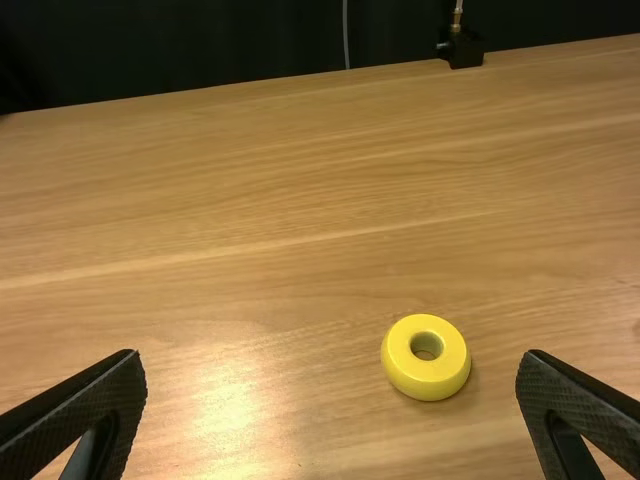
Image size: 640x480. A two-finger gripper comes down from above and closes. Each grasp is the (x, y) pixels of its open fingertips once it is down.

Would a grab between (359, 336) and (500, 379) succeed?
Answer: Yes

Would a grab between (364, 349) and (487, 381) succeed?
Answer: Yes

